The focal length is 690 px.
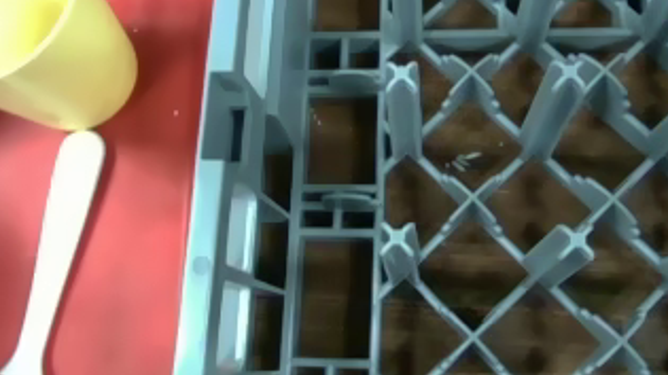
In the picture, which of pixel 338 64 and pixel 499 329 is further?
pixel 338 64

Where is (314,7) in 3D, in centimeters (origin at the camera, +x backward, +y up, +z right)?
(-31.7, 8.4, -0.9)

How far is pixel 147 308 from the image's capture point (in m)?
0.304

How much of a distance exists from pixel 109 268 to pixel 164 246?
27mm

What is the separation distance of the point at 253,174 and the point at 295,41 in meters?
0.082

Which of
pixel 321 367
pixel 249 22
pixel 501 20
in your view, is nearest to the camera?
pixel 249 22

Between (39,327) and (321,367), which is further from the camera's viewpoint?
(39,327)

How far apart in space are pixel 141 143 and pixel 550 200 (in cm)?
18.6

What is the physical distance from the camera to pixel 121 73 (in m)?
0.310

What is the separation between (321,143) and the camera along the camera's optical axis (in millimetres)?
307

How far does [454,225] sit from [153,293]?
0.134 m

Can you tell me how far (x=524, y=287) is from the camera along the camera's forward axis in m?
0.264

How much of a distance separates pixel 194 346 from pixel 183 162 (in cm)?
13.9

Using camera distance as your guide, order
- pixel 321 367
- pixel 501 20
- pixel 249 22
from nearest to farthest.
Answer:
pixel 249 22 → pixel 321 367 → pixel 501 20

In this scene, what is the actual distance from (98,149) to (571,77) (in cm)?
21.3

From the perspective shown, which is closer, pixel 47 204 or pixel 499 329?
pixel 499 329

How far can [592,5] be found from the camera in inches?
11.79

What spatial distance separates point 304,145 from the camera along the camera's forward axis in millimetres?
299

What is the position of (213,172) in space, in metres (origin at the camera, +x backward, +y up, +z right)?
(-0.207, 0.005, -0.036)

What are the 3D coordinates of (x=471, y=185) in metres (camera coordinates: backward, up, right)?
(-0.284, 0.001, 0.057)

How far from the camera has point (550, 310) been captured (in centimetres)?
26.7

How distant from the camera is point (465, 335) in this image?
26.2cm

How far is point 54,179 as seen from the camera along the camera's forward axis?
0.320 meters
